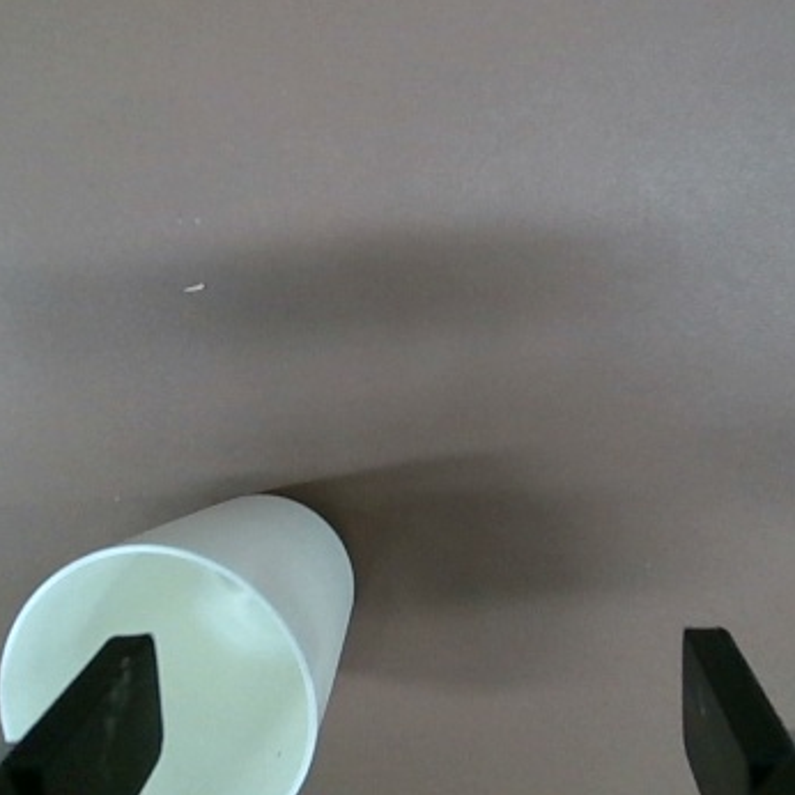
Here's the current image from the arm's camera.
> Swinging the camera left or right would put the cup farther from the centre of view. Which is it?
right
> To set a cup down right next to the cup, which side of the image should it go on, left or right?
left
